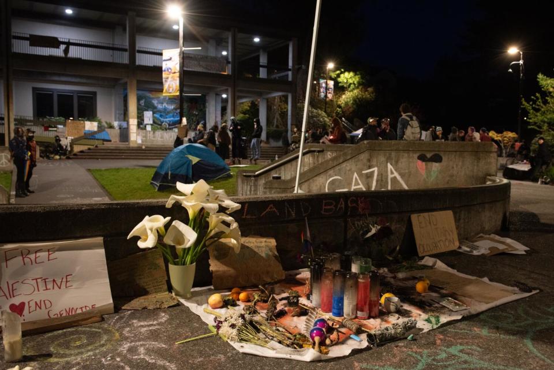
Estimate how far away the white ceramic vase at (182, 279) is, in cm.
453.1
